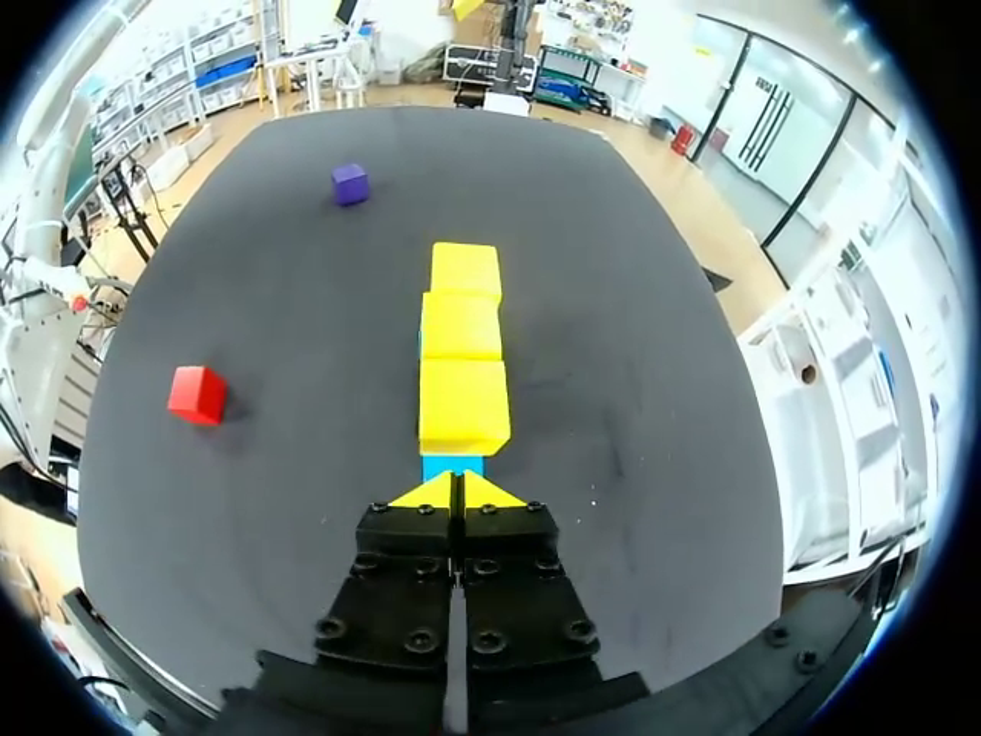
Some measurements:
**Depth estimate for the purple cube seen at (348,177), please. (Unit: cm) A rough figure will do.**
about 26 cm

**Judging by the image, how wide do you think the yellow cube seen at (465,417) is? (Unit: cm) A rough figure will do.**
about 3 cm

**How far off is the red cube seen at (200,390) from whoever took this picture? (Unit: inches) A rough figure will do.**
about 6 in

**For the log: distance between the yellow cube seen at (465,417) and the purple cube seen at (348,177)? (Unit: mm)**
about 276 mm

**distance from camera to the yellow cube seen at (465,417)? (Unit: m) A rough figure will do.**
about 0.11 m

